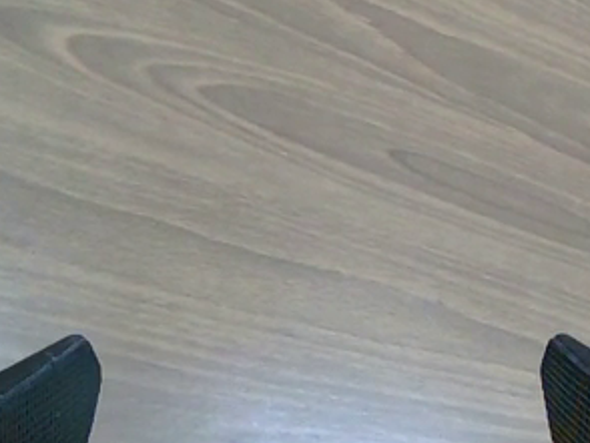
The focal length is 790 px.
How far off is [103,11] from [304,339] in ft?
0.535

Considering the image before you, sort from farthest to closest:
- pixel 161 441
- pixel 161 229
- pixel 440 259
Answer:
pixel 440 259, pixel 161 229, pixel 161 441

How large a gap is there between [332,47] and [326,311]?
0.432 feet

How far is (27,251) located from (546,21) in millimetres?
318

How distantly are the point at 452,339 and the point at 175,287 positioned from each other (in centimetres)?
13.2

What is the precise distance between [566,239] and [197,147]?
202 millimetres

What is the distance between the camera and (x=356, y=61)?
1.273ft

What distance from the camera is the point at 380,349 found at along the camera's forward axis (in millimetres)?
345

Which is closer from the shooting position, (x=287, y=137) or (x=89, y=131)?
(x=89, y=131)

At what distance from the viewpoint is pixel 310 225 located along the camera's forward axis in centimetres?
35.0

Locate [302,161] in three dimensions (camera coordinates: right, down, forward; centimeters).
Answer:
(0.4, -2.7, 35.8)

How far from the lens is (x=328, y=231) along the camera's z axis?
1.157 ft

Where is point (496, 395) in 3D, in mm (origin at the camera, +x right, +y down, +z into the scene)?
(95, 82, 362)

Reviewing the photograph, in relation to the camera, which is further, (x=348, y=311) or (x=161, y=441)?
(x=348, y=311)

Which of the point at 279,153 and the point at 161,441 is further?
the point at 279,153

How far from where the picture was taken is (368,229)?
0.361 m

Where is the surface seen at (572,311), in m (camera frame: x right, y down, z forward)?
(0.144, 0.047, 0.396)

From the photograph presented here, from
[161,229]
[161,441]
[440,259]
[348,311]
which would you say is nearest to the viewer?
[161,441]

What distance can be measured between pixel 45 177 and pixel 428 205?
0.575 ft

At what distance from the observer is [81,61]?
13.03 inches

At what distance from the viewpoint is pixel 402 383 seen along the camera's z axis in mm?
344

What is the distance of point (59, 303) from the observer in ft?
0.975

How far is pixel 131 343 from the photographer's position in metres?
0.303
